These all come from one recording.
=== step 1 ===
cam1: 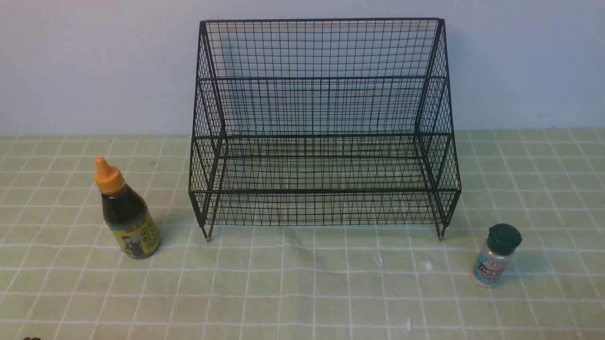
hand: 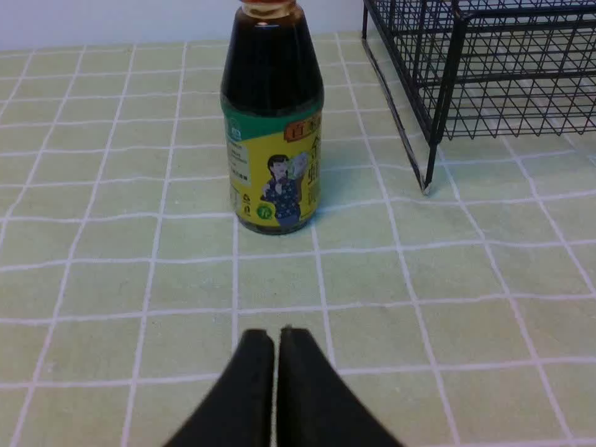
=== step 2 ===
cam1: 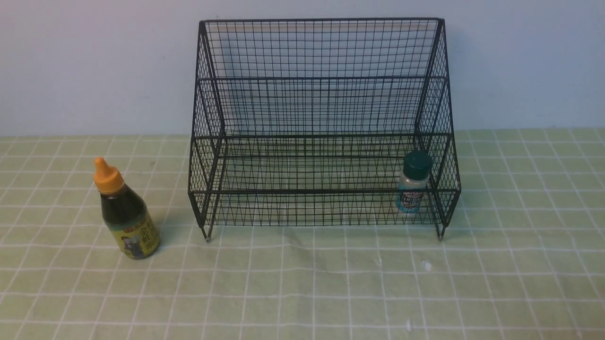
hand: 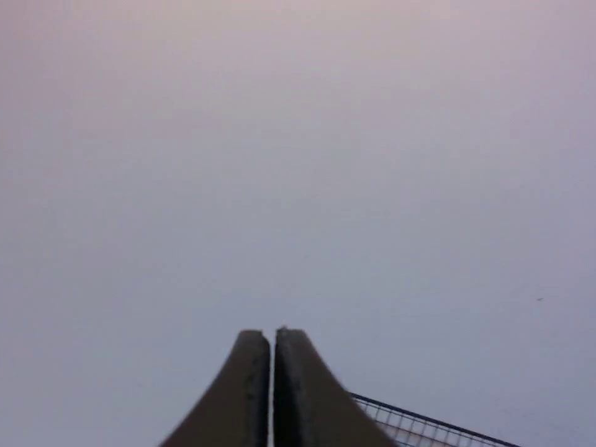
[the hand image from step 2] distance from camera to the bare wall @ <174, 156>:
52.5 cm.
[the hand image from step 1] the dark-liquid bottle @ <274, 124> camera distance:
28.8 cm.
